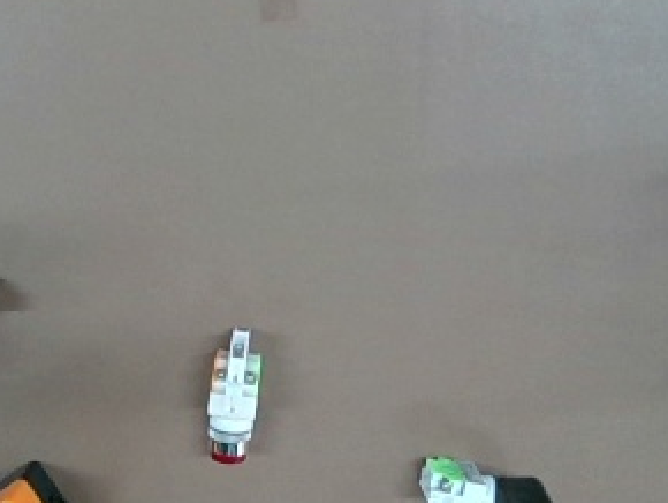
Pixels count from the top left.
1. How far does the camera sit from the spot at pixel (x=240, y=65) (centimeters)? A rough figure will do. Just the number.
56
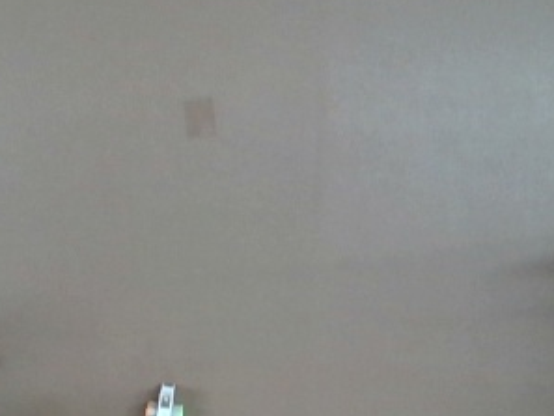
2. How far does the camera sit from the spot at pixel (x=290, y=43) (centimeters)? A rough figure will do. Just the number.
58
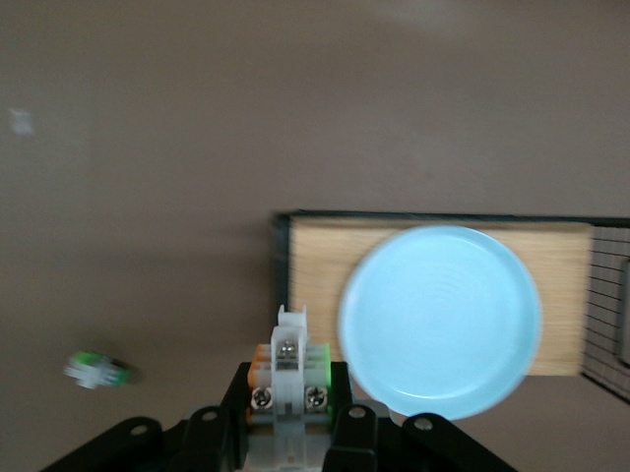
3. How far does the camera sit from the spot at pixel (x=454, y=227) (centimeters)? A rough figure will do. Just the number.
35
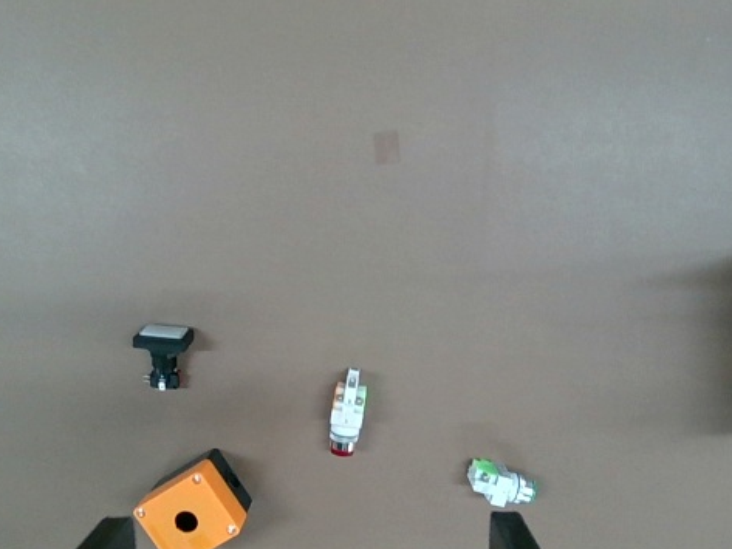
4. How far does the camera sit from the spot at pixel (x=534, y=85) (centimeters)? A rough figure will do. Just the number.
56
